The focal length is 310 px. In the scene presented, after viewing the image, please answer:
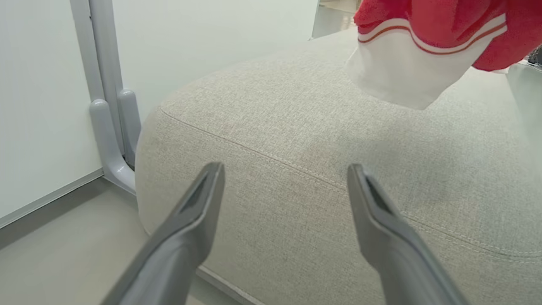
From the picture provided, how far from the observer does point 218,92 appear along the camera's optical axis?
0.433 m

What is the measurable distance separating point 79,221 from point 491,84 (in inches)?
34.87

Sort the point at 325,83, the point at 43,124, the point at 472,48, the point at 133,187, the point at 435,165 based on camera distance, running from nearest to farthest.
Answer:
1. the point at 472,48
2. the point at 435,165
3. the point at 325,83
4. the point at 43,124
5. the point at 133,187

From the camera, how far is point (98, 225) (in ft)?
2.088

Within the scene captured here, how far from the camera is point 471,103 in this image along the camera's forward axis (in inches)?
19.11

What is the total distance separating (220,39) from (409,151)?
2.188ft

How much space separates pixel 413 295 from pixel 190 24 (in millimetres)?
793

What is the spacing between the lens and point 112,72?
62.3 cm

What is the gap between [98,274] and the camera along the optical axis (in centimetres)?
54.6

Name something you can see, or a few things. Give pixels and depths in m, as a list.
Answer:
- clothing [441, 2]: 0.216 m
- seat [314, 191]: 0.325 m

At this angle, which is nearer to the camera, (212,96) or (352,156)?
(352,156)

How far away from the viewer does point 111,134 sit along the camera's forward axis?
649 millimetres

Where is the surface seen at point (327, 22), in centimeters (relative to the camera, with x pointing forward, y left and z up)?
(335.8, -62.1, 142.3)

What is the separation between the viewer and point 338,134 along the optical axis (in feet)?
1.190

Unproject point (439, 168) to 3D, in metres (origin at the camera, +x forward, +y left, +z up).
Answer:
(0.325, -0.181, -0.017)

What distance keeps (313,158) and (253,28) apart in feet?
2.462

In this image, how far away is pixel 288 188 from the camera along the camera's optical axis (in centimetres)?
33.5

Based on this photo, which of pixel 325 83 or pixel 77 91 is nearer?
pixel 325 83
